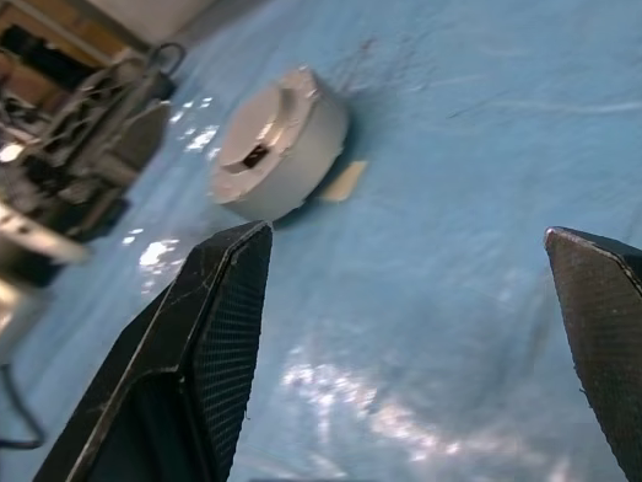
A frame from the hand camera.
[INFO] the housing measured width: 4 inches.
[INFO] the small beige scrap camera distance: 10 inches.
